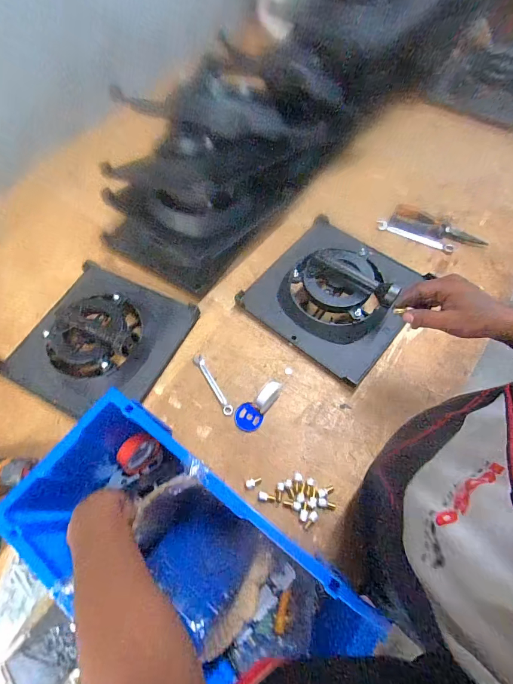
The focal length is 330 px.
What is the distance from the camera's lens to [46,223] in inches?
33.66

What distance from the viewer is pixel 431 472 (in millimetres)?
265

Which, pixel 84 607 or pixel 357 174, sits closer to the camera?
pixel 84 607

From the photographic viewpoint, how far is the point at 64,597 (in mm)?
360

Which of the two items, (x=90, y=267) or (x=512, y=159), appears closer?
(x=90, y=267)

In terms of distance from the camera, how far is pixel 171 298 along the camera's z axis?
717mm

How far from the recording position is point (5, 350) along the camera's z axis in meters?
0.678

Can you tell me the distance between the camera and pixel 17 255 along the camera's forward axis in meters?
0.808

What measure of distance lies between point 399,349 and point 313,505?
1.082ft

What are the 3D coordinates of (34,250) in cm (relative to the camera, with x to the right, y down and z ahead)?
(-54.3, -22.3, 81.8)

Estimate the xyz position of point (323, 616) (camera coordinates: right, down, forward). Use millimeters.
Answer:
(92, 380, 463)

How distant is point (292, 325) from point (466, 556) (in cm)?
52.1

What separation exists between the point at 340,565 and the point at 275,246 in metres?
0.636

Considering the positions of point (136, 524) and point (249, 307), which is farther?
point (249, 307)

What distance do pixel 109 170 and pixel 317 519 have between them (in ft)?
2.473

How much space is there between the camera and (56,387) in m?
0.636

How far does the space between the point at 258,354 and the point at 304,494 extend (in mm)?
265

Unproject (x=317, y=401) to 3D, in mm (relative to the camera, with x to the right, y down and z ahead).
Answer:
(112, 110, 616)

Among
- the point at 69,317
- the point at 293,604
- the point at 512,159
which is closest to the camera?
the point at 293,604

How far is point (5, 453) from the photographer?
0.607 metres

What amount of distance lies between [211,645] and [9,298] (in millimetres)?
763

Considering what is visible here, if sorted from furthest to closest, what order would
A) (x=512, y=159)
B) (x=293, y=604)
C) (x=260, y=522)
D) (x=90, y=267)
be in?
(x=512, y=159)
(x=90, y=267)
(x=293, y=604)
(x=260, y=522)

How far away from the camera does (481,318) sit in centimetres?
41.3
